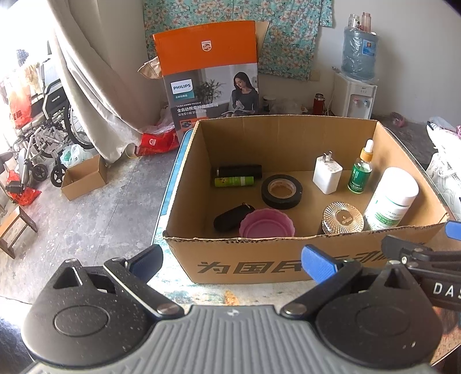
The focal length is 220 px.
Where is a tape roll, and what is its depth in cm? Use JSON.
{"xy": [281, 191], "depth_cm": 34.8}
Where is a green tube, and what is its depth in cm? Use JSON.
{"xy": [231, 181], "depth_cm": 36.3}
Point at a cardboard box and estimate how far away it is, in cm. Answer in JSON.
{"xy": [85, 177], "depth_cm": 107.2}
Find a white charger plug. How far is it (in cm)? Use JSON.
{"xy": [327, 172], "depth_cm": 31.7}
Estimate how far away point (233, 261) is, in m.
0.201
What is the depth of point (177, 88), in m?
0.907
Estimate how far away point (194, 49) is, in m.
0.775
